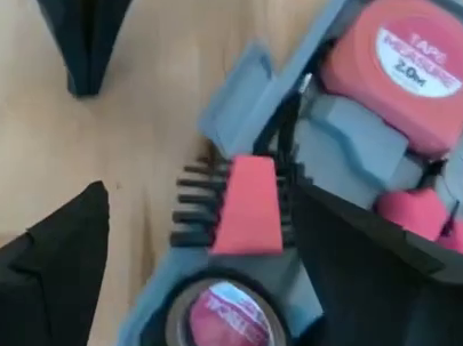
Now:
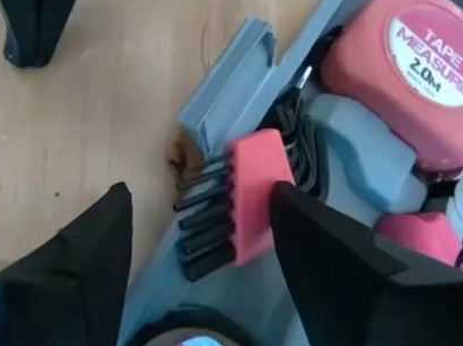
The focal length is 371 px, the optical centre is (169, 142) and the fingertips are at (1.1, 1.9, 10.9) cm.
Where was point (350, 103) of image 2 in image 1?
[346, 101]
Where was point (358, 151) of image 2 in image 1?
[354, 141]
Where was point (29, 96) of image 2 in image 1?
[89, 117]
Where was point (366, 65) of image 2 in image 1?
[356, 70]
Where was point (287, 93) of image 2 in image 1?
[291, 96]
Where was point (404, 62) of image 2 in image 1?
[389, 64]
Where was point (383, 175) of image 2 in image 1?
[377, 159]
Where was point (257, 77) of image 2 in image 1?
[259, 90]
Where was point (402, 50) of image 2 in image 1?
[388, 55]
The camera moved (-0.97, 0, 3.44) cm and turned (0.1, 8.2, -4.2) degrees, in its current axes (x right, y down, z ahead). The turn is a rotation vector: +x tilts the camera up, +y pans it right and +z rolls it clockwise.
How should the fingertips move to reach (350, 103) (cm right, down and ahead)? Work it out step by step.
In image 1: (346, 101)
Lens distortion: small
Without the rotation = (346, 101) rotated by (-0.1, -8.2, 4.2) degrees = (287, 114)
Shift in x = 287 - 350 = -63 px
Pixels from centre = 287 - 169 = 118 px
Depth = (focal length * move right - pixels from centre * move ahead) / shift = (371 * (-0.97) - 118 * 3.44) / (-63) = (-359.87 - 405.92) / (-63) = -765.79 / (-63) = 12.2 cm
Right of the camera = (x - centre x) * depth / focal length = (350 - 169) * 12.2 / 371 = 6.0 cm
Down from the camera = (y - centre y) * depth / focal length = (103 - 142) * 12.2 / 371 = -1.3 cm
From the fingertips = (right, down, depth) - fingertips = (6.0, -1.3, 12.2) - (1.1, 1.9, 10.9) = (4.9, -3.2, 1.3) cm
If I closed now, would that point be between the fingertips? no
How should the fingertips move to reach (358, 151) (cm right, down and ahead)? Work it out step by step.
In image 1: (354, 141)
Lens distortion: small
Without the rotation = (354, 141) rotated by (-0.1, -8.2, 4.2) degrees = (291, 153)
Shift in x = 291 - 358 = -67 px
Pixels from centre = 291 - 169 = 122 px
Depth = (focal length * move right - pixels from centre * move ahead) / shift = (371 * (-0.97) - 122 * 3.44) / (-67) = (-359.87 - 419.68) / (-67) = -779.55 / (-67) = 11.6 cm
Right of the camera = (x - centre x) * depth / focal length = (358 - 169) * 11.6 / 371 = 5.9 cm
Down from the camera = (y - centre y) * depth / focal length = (151 - 142) * 11.6 / 371 = 0.3 cm
From the fingertips = (right, down, depth) - fingertips = (5.9, 0.3, 11.6) - (1.1, 1.9, 10.9) = (4.8, -1.6, 0.7) cm
If I closed now, would that point be between the fingertips? maybe
